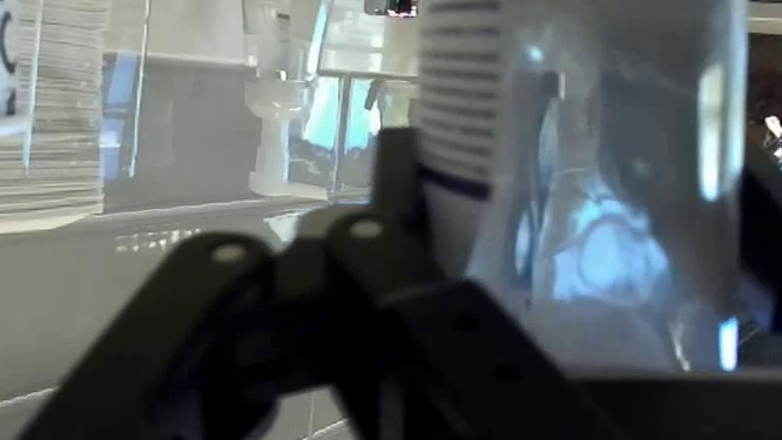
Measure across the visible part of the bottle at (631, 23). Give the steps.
Actual size ~ 5.2 cm
Edge pixels: (419, 20), (746, 26)
Size in the image = sqrt((746 - 419)**2 + (26 - 20)**2) = 327 px
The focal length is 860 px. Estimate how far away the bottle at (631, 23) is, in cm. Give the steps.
Depth = focal length * actual size / size in the image = 860 * 5.2 / 327 = 13.7 cm
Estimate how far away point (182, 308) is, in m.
0.10
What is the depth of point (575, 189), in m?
0.13
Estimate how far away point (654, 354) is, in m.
0.14
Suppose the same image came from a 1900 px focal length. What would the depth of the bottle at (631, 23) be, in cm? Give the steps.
Depth = focal length * actual size / size in the image = 1900 * 5.2 / 327 = 30.2 cm
